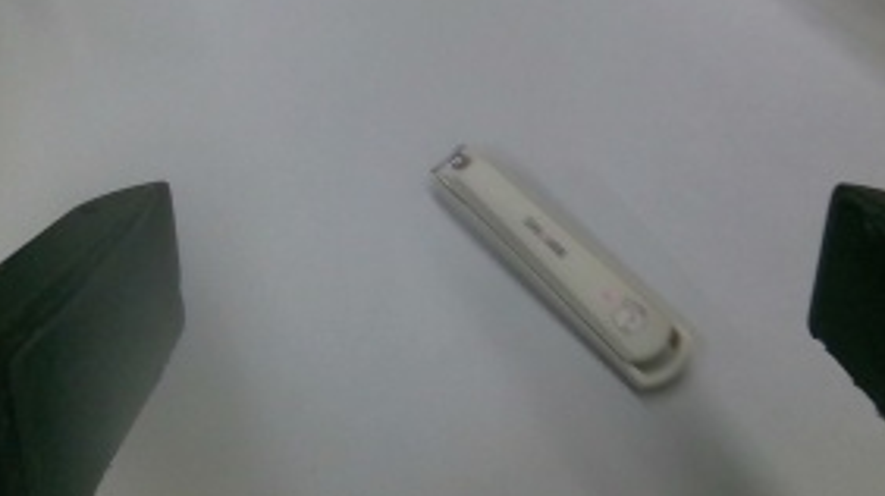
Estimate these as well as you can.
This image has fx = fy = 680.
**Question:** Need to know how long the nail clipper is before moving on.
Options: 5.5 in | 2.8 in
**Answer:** 2.8 in

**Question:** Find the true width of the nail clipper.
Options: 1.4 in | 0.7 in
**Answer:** 0.7 in

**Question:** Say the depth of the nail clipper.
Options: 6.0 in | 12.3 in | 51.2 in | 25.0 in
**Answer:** 6.0 in

